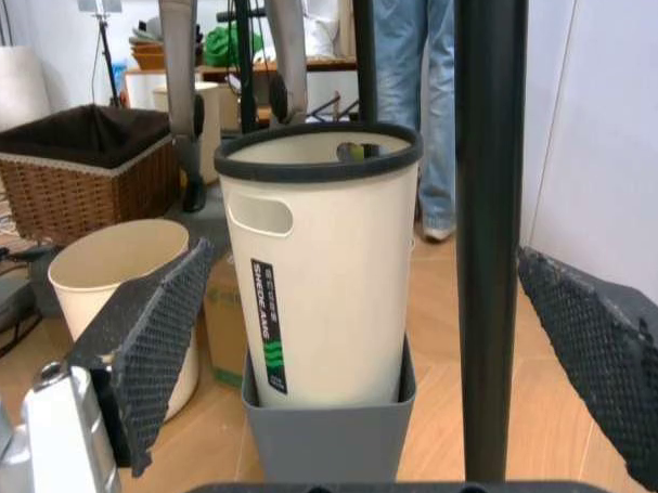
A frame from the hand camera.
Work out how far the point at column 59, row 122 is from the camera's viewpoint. roughly 103.3 cm
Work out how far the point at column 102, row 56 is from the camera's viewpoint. roughly 231.4 cm
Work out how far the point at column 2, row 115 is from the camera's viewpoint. roughly 201.8 cm
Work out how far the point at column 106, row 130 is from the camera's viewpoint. roughly 118.3 cm
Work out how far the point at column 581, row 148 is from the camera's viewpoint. roughly 83.7 cm
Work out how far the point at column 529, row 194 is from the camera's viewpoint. roughly 102.1 cm
